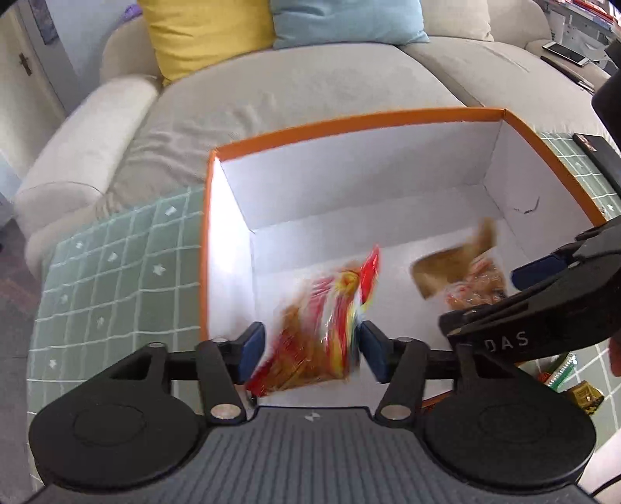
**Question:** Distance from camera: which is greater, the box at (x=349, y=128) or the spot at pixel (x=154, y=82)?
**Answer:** spot at pixel (x=154, y=82)

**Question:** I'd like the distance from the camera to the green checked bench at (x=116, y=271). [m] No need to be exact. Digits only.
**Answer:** 0.31

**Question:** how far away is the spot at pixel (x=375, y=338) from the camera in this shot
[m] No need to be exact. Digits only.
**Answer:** 0.11

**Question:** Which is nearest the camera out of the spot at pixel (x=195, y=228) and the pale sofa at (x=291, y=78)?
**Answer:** spot at pixel (x=195, y=228)

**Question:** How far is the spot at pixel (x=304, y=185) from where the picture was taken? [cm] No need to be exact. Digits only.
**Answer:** 27

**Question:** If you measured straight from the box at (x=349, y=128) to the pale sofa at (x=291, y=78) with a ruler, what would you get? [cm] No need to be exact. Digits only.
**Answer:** 39

